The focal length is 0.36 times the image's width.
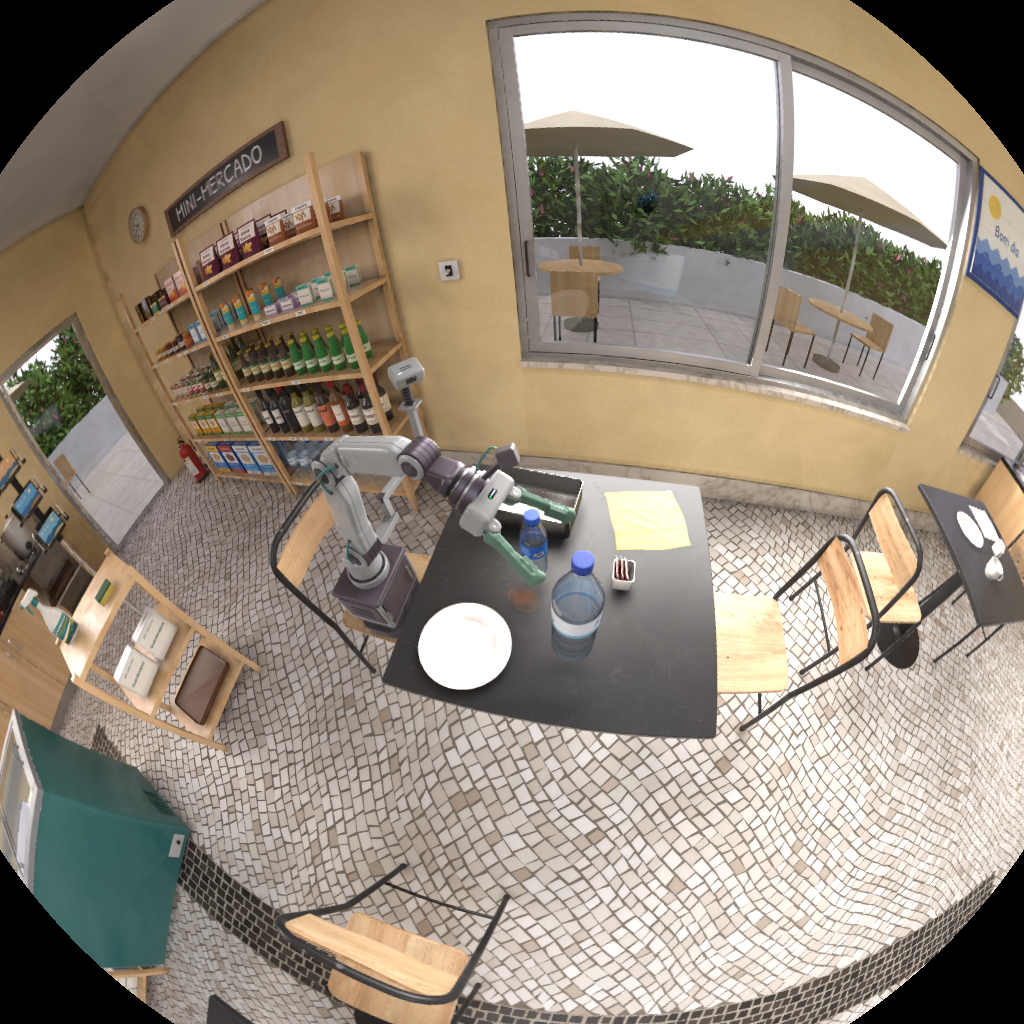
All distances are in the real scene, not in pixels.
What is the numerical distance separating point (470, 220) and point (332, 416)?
1167 mm

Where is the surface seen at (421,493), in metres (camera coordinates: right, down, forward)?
(-0.539, -0.110, 2.158)

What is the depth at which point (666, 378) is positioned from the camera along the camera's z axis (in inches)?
59.31

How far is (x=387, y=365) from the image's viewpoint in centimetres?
175.8

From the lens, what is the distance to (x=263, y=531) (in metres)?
2.073

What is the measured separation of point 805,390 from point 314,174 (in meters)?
2.248

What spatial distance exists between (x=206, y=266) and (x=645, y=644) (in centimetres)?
234.8

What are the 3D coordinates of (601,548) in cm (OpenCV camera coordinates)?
(21.9, 9.0, 88.6)

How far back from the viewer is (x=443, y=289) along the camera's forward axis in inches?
55.91

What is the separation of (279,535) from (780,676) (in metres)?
1.517

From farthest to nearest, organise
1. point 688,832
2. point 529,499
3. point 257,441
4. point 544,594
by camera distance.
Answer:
point 257,441
point 688,832
point 544,594
point 529,499

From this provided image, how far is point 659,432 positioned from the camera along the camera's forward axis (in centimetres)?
173.1

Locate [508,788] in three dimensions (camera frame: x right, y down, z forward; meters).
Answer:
(-0.013, 1.007, 1.086)

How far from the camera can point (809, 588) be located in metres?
1.455

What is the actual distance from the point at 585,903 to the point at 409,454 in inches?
59.27

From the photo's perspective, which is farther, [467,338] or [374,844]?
[467,338]

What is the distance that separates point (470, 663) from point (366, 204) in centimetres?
174.7

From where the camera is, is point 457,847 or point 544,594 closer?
point 544,594

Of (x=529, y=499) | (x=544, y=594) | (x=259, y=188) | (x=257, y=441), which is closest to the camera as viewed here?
(x=529, y=499)

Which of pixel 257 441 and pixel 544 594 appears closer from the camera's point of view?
pixel 544 594

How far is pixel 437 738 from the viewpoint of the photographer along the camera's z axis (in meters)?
1.233

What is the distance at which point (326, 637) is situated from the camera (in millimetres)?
1555

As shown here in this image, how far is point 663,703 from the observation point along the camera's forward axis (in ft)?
2.027
